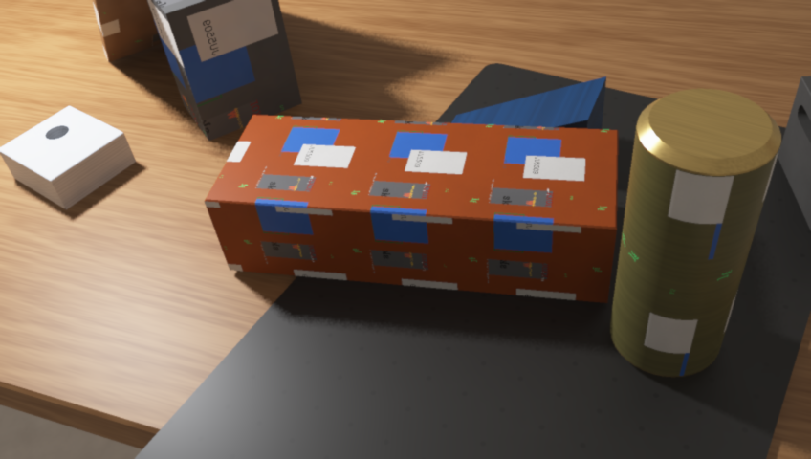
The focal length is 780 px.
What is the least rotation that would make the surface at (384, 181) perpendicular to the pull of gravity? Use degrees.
0
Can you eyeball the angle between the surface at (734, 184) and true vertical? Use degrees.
0
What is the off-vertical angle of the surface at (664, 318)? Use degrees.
0
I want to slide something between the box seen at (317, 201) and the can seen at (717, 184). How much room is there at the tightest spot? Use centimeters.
0.7
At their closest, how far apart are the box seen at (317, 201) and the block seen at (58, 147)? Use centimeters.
11.0
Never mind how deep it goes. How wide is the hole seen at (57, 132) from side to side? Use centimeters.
1.6
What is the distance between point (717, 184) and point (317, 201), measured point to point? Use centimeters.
20.2
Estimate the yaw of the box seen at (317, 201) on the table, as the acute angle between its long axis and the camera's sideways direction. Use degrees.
12
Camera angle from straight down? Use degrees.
46
